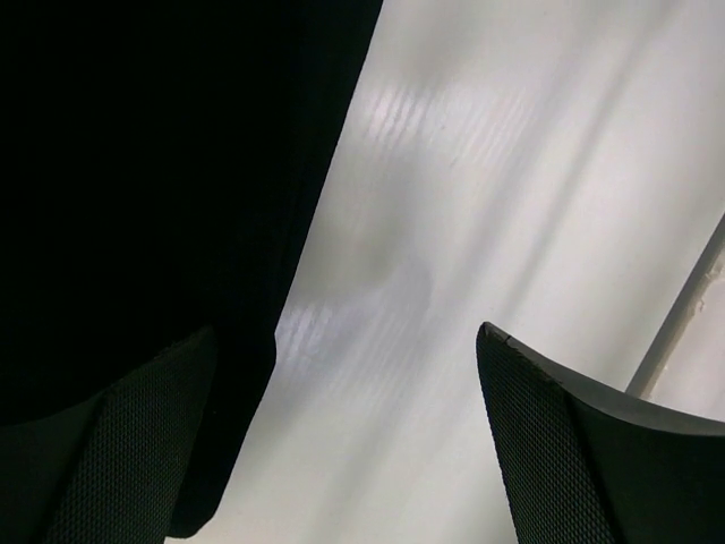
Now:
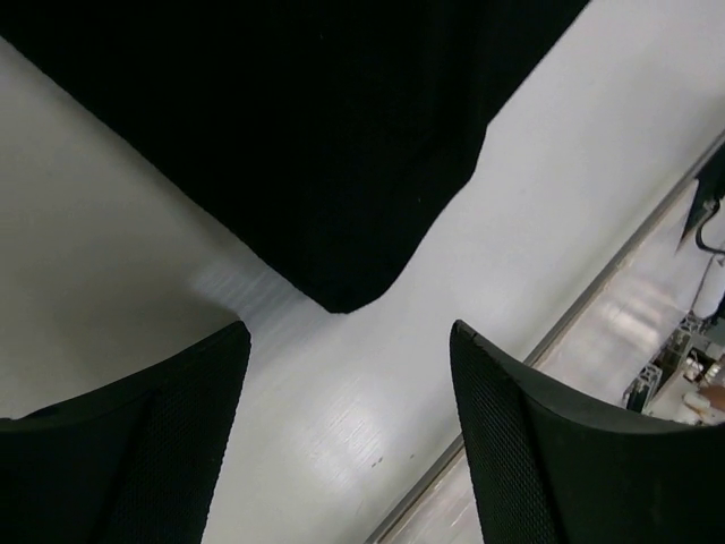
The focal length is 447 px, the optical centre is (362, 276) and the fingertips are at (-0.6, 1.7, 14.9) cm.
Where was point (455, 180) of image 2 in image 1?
[260, 371]
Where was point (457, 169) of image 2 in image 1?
[254, 362]
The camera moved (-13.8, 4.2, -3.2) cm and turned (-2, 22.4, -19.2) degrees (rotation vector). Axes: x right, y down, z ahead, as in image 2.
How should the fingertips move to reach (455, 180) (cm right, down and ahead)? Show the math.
Same point in image 1: (260, 371)
Lens distortion: small
Corrected for the turn = (260, 371) rotated by (2, -22.4, 19.2) degrees = (20, 293)
Shift in x = 20 - 455 = -435 px
Pixels from centre = 20 - 362 = -342 px
Depth = (focal length * move right - pixels from centre * move ahead) / shift = (447 * (-13.8) - (-342) * (-3.2)) / (-435) = (-6168.6 - 1094.4) / (-435) = -7263 / (-435) = 16.7 cm
Right of the camera = (x - centre x) * depth / focal length = (455 - 362) * 16.7 / 447 = 3.5 cm
Down from the camera = (y - centre y) * depth / focal length = (180 - 276) * 16.7 / 447 = -3.6 cm
Offset = (right, down, depth) - fingertips = (3.5, -3.6, 16.7) - (-0.6, 1.7, 14.9) = (4.1, -5.3, 1.8) cm
Would closing now pinch that exact spot? no
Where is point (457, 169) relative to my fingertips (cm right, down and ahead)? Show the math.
Same point in image 1: (254, 362)
Lens distortion: small
Corrected for the turn = (254, 362) rotated by (2, -22.4, 19.2) degrees = (15, 281)
Shift in x = 15 - 457 = -442 px
Pixels from centre = 15 - 362 = -347 px
Depth = (focal length * move right - pixels from centre * move ahead) / shift = (447 * (-13.8) - (-347) * (-3.2)) / (-442) = (-6168.6 - 1110.4) / (-442) = -7279 / (-442) = 16.5 cm
Right of the camera = (x - centre x) * depth / focal length = (457 - 362) * 16.5 / 447 = 3.5 cm
Down from the camera = (y - centre y) * depth / focal length = (169 - 276) * 16.5 / 447 = -3.9 cm
Offset = (right, down, depth) - fingertips = (3.5, -3.9, 16.5) - (-0.6, 1.7, 14.9) = (4.1, -5.6, 1.6) cm
Would closing now pinch that exact spot? no
